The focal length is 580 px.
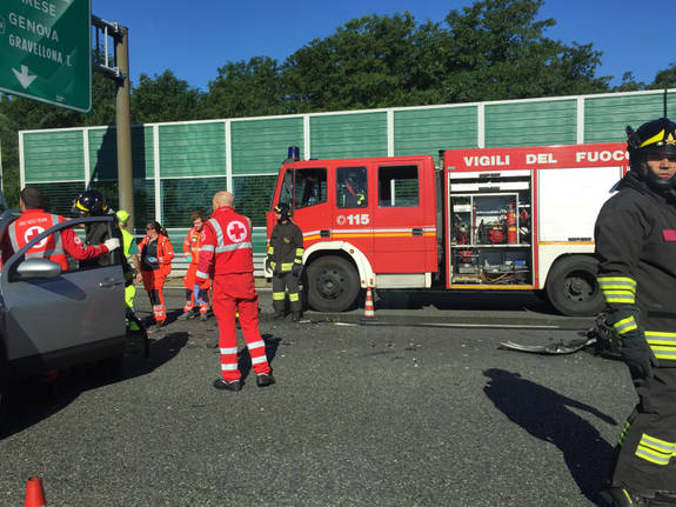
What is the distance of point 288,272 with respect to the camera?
30.2 ft

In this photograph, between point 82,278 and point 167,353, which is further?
point 167,353

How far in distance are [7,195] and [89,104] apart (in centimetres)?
3678

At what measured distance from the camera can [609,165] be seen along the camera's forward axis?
29.4 ft

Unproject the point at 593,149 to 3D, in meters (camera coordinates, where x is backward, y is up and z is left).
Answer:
(-9.03, 1.60, -3.95)

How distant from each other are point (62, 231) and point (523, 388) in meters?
4.47

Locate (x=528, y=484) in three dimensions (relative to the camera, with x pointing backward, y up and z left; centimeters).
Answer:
(-335, -133, -110)

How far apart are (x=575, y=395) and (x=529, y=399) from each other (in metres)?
0.44

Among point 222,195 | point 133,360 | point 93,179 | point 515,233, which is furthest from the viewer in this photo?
point 93,179

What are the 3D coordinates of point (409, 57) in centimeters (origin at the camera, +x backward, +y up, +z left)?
(-3760, 1272, -464)

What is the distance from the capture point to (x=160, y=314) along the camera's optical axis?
28.3 ft

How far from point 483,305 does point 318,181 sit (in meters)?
3.95

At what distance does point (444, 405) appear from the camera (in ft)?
15.9

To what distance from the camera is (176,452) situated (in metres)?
3.84

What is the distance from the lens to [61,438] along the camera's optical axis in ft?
13.6

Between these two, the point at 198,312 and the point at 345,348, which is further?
the point at 198,312

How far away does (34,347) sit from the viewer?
4.49 metres

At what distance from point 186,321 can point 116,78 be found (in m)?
8.39

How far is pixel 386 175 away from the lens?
979 cm

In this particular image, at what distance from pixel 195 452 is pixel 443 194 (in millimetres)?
6830

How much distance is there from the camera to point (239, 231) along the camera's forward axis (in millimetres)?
5472

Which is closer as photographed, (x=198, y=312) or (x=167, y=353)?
(x=167, y=353)

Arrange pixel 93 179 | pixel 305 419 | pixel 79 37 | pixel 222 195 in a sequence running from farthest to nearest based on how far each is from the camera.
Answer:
pixel 93 179 → pixel 79 37 → pixel 222 195 → pixel 305 419
